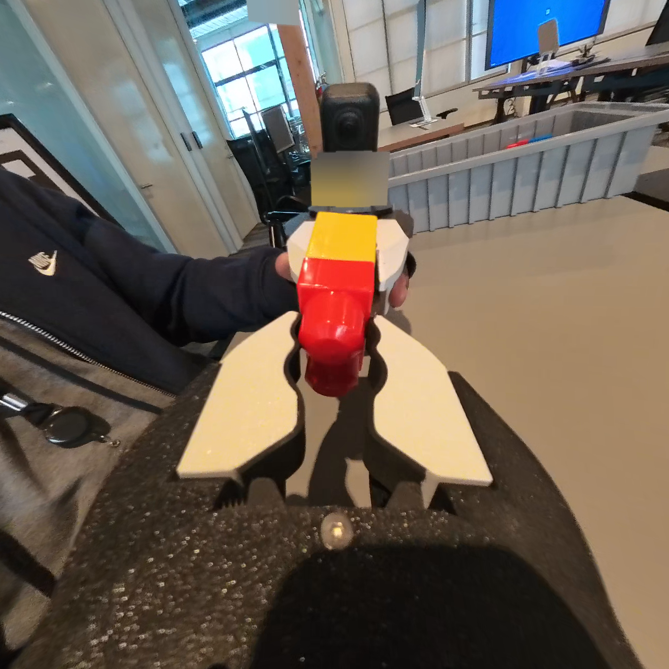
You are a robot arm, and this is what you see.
| the point at <512, 320> depth estimate (cm) | 28.1 |
| the tan table at <543, 325> distance to camera (cm) | 26.6 |
| camera range to the point at <222, 363> (cm) | 9.3 |
| the point at <172, 84> depth (from camera) (cm) | 273.5 |
| viewer distance to the red block at <335, 318> (cm) | 11.2 |
| closer: the point at <574, 362> or the point at <431, 293> | point at <574, 362> |
